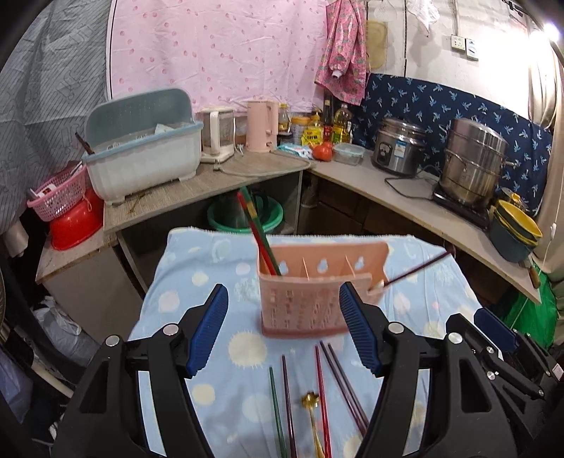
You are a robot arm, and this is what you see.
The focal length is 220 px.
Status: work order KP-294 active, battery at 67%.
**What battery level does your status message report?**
The status message reports a battery level of 67%.

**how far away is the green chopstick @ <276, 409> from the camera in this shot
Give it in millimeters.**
219

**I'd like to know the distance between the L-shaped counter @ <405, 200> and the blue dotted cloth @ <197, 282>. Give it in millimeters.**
723

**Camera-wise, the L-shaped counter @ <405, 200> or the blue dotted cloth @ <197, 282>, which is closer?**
blue dotted cloth

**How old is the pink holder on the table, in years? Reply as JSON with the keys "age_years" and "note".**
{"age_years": null, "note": "The photo can't show how old the holder is."}

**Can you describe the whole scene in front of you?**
I'm looking into a home kitchen, with my black gripper fingers over a table covered by a pale patterned cloth. A pink holder stands on the table with long thin utensils in and in front of it. Behind it, a counter along the walls holds a dish tub, jugs, bottles and metal pots.

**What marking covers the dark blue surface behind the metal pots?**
Small white specks or stars

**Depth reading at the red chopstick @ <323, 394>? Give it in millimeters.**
238

